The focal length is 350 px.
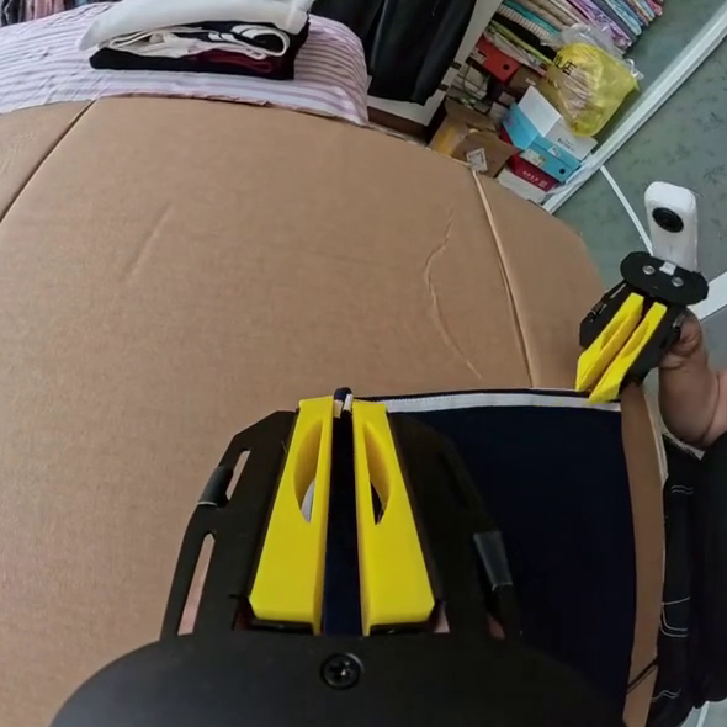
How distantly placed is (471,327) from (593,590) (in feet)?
1.374

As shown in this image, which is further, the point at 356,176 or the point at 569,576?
the point at 356,176

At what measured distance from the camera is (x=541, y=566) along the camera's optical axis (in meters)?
0.347

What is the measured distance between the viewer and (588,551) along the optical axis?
38.2 centimetres

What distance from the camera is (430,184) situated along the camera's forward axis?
0.607 meters

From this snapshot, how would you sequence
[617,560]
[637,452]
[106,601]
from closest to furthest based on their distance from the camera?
1. [106,601]
2. [617,560]
3. [637,452]

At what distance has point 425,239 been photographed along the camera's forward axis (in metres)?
0.524

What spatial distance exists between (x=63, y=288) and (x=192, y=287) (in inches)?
6.49

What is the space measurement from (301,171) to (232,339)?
1.061 ft

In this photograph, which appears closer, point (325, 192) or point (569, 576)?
point (569, 576)

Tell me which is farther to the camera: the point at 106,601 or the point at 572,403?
the point at 572,403

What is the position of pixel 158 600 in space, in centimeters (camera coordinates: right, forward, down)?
(-17.6, 21.9, 20.2)

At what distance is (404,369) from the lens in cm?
39.7

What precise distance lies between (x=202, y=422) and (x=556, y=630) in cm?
49.4

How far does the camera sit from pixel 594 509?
0.413 meters

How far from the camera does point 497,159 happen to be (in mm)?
2422

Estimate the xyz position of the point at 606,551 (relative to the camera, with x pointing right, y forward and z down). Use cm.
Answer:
(37.1, 39.5, 26.4)

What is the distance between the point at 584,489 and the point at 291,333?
1.473 ft

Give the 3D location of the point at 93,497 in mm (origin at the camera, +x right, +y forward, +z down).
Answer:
(-243, 236, 115)

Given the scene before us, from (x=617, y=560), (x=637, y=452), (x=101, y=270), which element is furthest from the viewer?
(x=637, y=452)

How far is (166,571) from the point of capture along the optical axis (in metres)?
0.234

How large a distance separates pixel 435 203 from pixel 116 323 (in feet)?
1.737

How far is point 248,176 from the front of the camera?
467 mm
